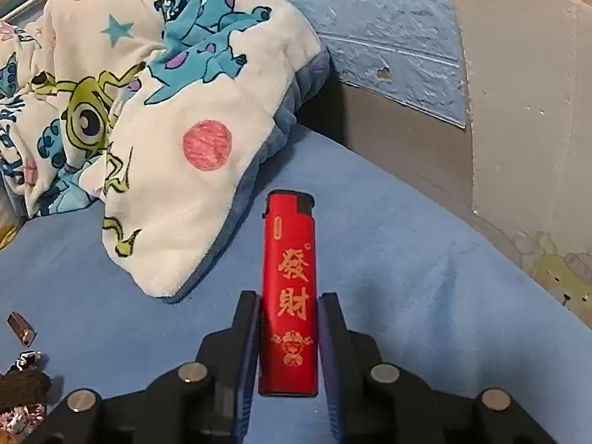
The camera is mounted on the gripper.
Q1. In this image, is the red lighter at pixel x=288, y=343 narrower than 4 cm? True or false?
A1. True

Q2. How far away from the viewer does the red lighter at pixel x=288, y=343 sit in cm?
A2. It's 10.9 cm away.

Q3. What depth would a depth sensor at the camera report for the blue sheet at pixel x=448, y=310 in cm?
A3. Depth: 21.7 cm.

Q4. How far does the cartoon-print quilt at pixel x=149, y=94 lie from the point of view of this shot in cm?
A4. Depth: 42.9 cm.

